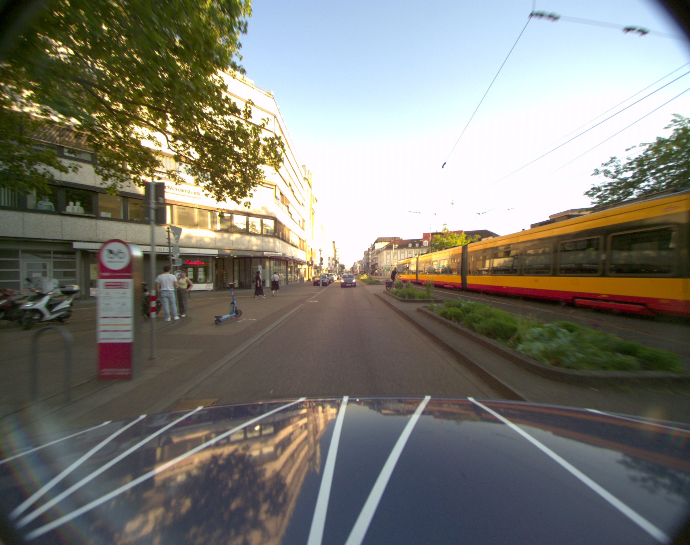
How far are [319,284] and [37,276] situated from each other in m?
21.3

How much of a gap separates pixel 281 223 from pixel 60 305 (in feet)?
60.4

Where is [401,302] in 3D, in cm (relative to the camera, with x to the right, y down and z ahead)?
(247, 120, 1086)

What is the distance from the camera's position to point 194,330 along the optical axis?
7.12 metres

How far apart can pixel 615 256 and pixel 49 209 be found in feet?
84.1

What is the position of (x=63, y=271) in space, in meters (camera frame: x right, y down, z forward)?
(-16.80, -0.20, 14.40)

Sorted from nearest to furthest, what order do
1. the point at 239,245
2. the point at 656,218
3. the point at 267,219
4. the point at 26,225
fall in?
the point at 656,218, the point at 26,225, the point at 239,245, the point at 267,219

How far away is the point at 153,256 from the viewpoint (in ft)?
56.3

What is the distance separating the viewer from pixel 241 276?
23.3 m

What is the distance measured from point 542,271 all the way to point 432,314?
897cm

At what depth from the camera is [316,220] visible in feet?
177

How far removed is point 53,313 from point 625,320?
56.0 feet

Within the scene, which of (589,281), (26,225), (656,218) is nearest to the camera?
(656,218)

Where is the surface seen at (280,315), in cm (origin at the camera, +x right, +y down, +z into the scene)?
(-266, 162, 977)

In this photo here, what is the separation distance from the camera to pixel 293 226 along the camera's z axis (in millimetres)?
30396

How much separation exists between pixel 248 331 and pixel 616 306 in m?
10.9

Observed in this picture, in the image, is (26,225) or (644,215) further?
(26,225)

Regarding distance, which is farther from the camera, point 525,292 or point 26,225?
point 26,225

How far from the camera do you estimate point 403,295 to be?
11.8m

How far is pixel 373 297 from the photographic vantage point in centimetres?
1606

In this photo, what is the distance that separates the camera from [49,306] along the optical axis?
7.10 m

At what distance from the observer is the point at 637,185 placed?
18220 mm

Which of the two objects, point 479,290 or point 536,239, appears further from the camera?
point 479,290
